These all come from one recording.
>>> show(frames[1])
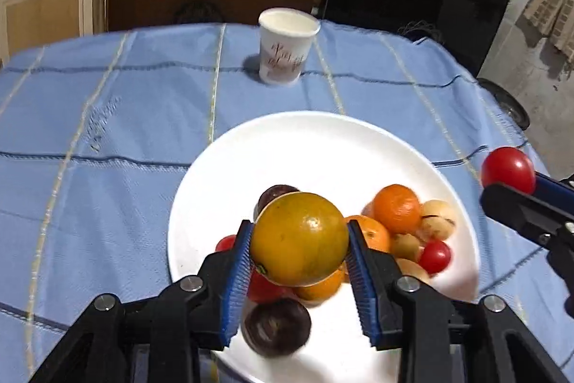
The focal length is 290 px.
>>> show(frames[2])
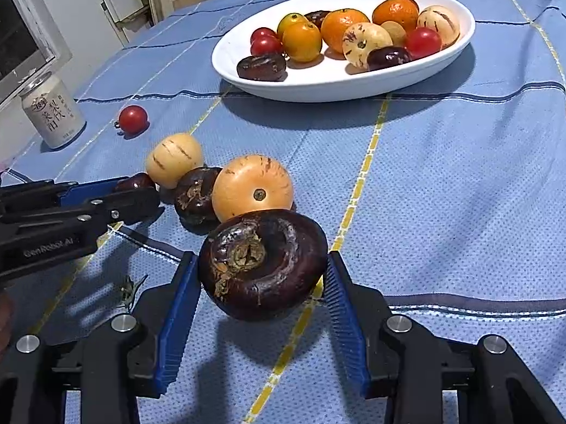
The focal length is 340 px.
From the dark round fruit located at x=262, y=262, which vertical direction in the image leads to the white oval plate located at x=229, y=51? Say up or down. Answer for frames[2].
Up
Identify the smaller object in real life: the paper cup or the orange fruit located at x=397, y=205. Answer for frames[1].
The orange fruit
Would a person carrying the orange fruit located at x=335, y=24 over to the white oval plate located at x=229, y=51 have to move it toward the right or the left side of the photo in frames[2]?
Left
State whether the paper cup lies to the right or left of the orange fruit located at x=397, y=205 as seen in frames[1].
Left
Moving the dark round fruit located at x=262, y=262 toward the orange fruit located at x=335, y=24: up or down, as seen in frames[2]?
Up
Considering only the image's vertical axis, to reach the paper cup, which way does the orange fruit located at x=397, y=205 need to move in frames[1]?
Up
